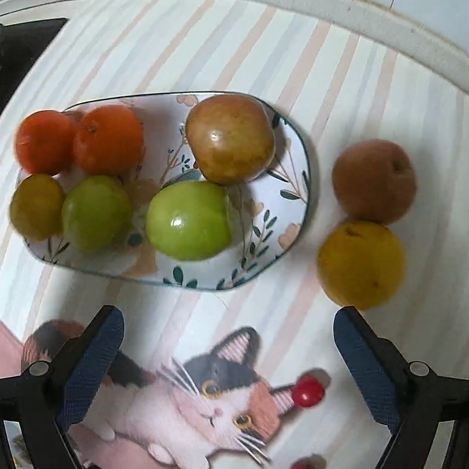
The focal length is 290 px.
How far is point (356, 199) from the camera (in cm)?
17.4
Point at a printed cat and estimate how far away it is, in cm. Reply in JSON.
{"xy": [211, 402], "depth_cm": 20.7}
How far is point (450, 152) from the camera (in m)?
0.209
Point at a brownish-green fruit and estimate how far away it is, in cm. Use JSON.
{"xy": [230, 139], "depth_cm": 16.8}
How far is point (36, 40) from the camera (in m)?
0.306
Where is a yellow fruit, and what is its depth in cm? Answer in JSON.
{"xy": [361, 263], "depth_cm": 15.5}
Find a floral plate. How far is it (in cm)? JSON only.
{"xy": [304, 175], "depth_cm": 19.6}
